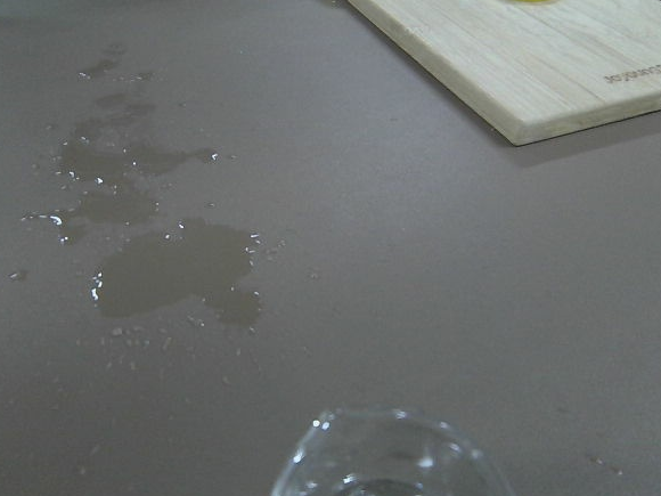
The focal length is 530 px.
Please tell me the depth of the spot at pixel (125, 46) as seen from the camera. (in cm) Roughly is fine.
Its depth is about 43 centimetres.
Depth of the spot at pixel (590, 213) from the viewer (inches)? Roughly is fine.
That's 11 inches.
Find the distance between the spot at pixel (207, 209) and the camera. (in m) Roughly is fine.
0.28 metres, roughly.
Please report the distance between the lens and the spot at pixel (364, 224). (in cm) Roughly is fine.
Its depth is about 28 centimetres.
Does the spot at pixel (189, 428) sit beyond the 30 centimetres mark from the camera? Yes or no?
no
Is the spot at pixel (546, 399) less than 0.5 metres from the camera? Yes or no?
yes
